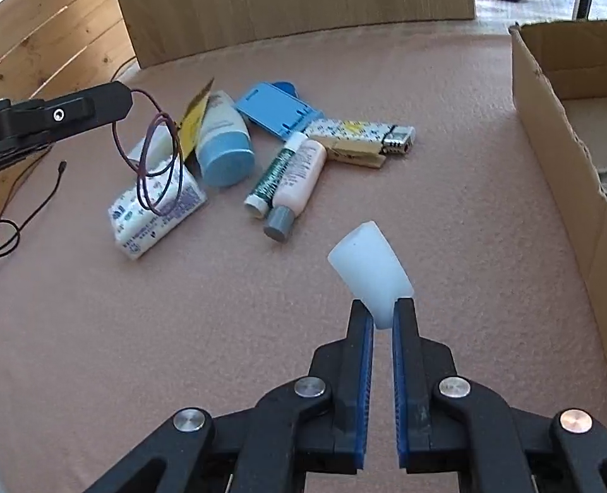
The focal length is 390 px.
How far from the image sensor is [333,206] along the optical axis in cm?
24.0

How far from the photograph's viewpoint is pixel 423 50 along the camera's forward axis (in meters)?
0.319

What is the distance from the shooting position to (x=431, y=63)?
300mm

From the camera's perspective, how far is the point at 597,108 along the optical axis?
0.654ft

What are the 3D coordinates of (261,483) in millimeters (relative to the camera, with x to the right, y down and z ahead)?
(-9, 38, 55)

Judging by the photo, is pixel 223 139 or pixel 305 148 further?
pixel 223 139

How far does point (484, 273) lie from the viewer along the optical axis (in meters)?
0.178

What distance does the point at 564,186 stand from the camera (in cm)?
15.5

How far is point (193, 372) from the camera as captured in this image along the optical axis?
207 mm

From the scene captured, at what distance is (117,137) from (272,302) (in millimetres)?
356

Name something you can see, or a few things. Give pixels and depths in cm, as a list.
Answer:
- wooden clothespin [348,151]: 24.9 cm
- tissue pack [157,202]: 26.6 cm
- small white translucent cap [371,271]: 11.5 cm
- cardboard box [588,208]: 12.6 cm
- pink mat [227,327]: 21.7 cm

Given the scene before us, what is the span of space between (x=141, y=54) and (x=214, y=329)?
1.866ft

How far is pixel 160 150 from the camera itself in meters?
0.341

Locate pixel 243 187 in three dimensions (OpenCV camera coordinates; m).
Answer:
(-0.045, -0.043, 0.284)

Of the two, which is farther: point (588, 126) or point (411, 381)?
point (588, 126)

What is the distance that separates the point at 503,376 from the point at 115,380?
22.5cm

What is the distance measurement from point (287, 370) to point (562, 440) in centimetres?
14.8
